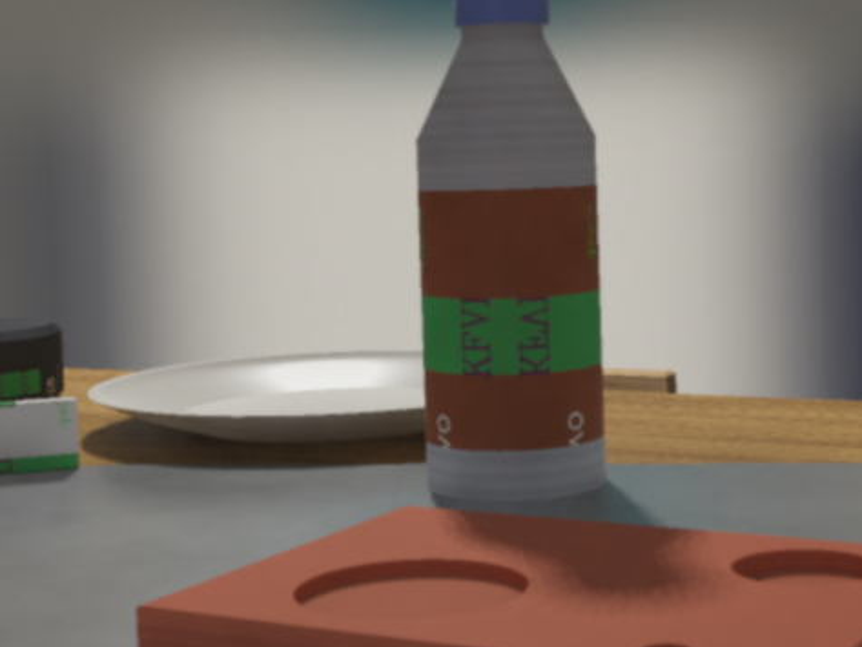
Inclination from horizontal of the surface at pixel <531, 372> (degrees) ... 90
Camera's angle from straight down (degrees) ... 84
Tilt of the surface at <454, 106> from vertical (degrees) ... 27
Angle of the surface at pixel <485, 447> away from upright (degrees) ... 1
